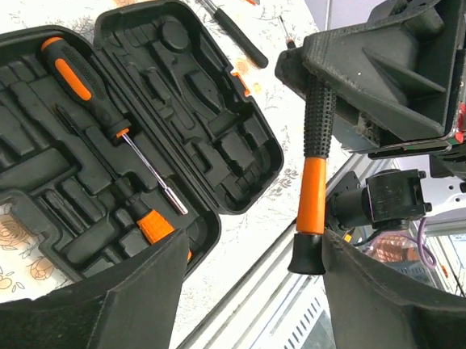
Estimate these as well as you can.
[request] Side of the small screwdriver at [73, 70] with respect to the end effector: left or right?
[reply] left
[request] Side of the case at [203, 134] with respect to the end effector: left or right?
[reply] left
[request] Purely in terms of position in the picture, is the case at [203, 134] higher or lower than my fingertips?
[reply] higher
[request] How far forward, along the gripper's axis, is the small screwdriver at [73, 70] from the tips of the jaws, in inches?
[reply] 7.0 in
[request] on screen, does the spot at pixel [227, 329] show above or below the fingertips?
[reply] below
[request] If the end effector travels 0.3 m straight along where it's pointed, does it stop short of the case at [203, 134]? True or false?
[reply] false
